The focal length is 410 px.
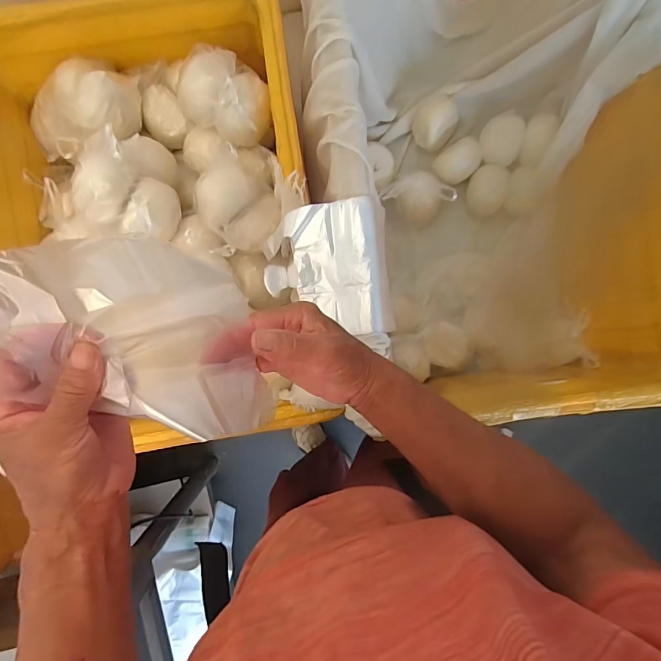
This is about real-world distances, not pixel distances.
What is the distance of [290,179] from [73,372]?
14.21 inches

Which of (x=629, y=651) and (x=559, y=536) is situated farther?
(x=559, y=536)

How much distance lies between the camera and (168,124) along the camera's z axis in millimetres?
591

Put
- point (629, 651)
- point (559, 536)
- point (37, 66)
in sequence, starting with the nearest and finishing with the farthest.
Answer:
1. point (629, 651)
2. point (559, 536)
3. point (37, 66)

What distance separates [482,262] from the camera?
0.772 m

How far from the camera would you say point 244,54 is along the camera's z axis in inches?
23.82

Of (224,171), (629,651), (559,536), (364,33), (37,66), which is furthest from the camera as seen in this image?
(364,33)

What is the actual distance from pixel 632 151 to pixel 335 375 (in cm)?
59.7

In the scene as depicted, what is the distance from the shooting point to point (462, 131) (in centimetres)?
79.2

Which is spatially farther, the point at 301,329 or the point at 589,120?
the point at 589,120

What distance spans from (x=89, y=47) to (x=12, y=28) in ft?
0.273

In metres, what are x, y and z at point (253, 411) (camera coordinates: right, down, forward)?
(-0.054, 0.057, 0.286)

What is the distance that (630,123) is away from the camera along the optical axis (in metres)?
0.581

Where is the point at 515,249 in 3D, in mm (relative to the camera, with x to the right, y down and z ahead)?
(348, -152, 761)

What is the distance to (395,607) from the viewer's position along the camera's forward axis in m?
0.256

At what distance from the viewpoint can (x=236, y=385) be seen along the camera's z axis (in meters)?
0.287

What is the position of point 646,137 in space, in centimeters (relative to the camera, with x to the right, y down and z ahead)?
(43.6, -26.7, 55.9)

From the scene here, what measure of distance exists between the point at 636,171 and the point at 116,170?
0.702 metres

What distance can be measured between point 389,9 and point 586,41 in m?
0.314

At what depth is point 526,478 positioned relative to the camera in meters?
0.300

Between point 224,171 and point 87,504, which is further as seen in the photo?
point 224,171

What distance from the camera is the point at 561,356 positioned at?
698 millimetres

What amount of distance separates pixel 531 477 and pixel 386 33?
0.750 metres
